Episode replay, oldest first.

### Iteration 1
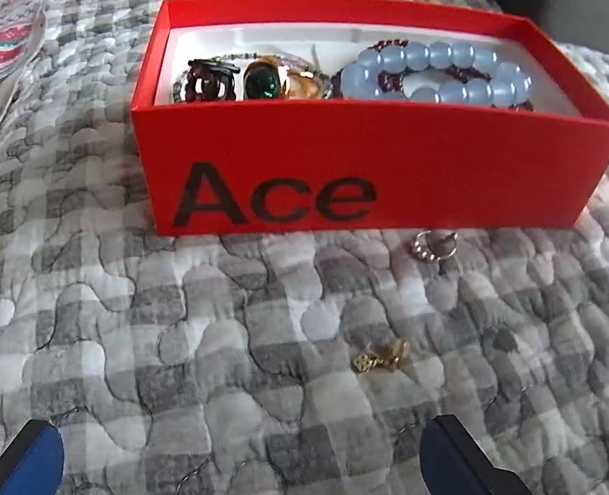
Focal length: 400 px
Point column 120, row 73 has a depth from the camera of 25.2 cm.
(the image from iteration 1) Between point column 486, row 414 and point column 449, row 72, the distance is 13.9 cm.

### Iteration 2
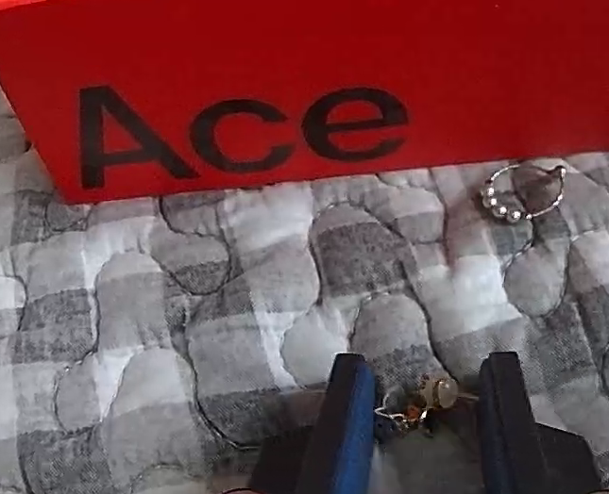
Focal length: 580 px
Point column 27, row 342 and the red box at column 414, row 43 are 9.7 cm apart.

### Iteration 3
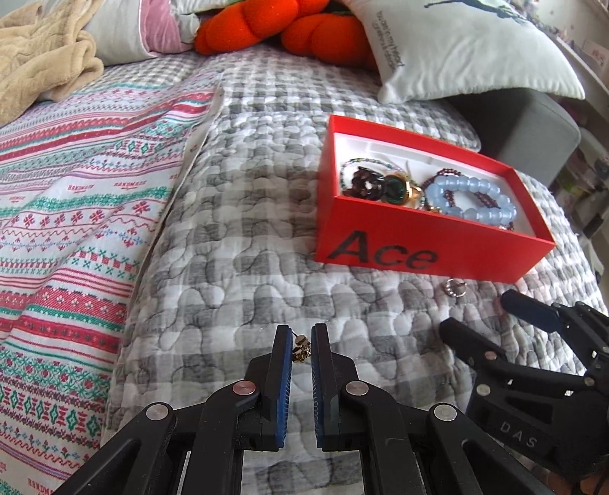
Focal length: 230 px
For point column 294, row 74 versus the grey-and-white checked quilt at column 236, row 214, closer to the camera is the grey-and-white checked quilt at column 236, row 214.
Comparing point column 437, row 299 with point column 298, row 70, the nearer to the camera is point column 437, row 299.
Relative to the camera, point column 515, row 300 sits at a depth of 16.4 cm.

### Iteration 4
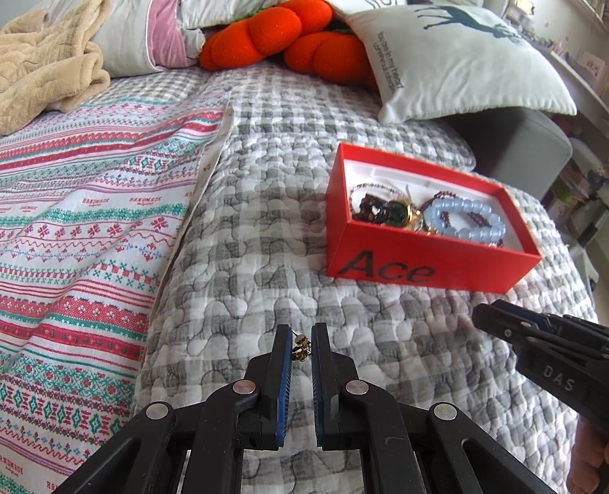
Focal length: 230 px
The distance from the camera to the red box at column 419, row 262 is 18.5 cm.
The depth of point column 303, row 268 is 20.1 cm.
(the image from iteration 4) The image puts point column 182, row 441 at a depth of 6.2 cm.
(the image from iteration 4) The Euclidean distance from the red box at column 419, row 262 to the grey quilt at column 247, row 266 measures 12.1 cm.
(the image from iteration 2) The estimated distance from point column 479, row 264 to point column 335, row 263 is 2.9 cm.
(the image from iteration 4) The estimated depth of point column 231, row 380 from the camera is 14.6 cm.
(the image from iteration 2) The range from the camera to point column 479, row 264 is 13.5 cm.
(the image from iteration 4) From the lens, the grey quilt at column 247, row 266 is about 19.6 cm away.
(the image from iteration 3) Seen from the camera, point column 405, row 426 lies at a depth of 6.5 cm.
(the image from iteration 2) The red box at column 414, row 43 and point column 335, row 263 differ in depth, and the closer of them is the red box at column 414, row 43.
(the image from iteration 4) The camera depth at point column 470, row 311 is 20.1 cm.
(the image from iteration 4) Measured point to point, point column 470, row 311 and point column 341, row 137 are 29.3 cm apart.
